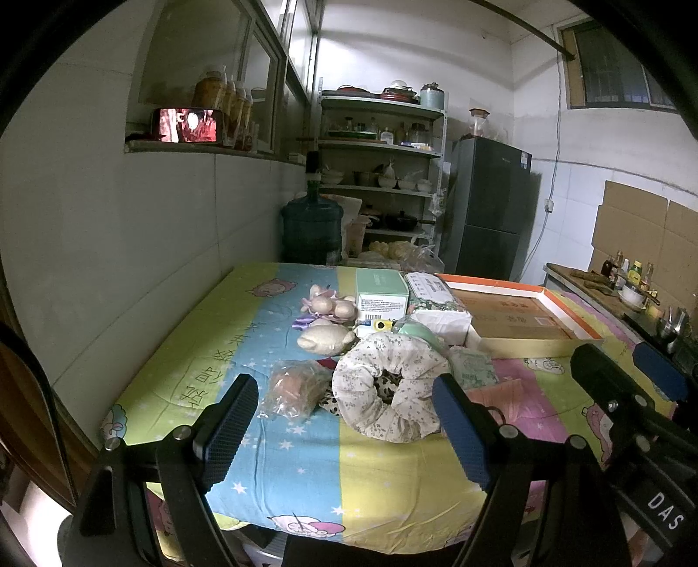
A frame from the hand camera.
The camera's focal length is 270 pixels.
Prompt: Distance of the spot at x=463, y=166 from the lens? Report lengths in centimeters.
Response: The camera is 177.5 centimeters from the spot at x=463, y=166.

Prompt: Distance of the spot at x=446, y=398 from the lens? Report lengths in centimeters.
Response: The camera is 9.8 centimeters from the spot at x=446, y=398.

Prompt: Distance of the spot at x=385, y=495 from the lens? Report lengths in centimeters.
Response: The camera is 16.6 centimeters from the spot at x=385, y=495.

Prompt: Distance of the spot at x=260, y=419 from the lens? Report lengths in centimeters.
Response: The camera is 22.5 centimeters from the spot at x=260, y=419.

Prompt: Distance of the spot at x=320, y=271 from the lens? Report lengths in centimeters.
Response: The camera is 56.2 centimeters from the spot at x=320, y=271.

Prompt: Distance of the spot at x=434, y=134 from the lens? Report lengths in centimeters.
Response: The camera is 183.5 centimeters from the spot at x=434, y=134.

